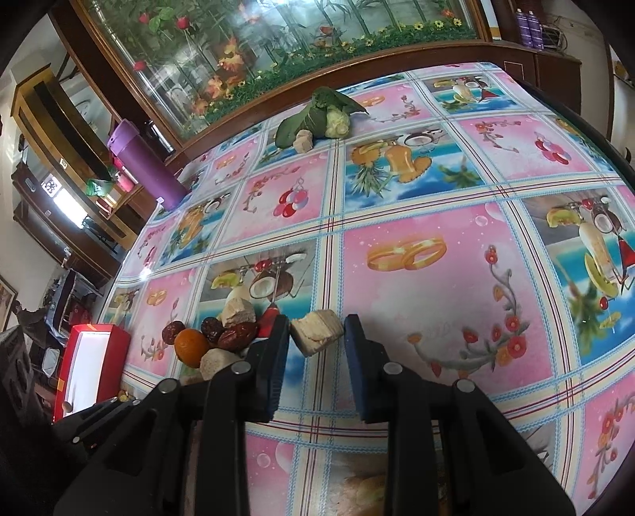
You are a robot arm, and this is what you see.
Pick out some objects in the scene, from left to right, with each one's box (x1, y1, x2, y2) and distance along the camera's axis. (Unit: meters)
- purple bottle: [107, 119, 187, 210]; 0.313 m
- dried red date: [162, 320, 186, 345]; 0.189 m
- small orange fruit: [174, 329, 210, 369]; 0.154 m
- dried red date: [201, 317, 225, 347]; 0.169 m
- dried red date: [217, 322, 258, 352]; 0.156 m
- green leafy vegetable: [275, 102, 327, 148]; 0.286 m
- green leafy vegetable: [312, 86, 367, 114]; 0.261 m

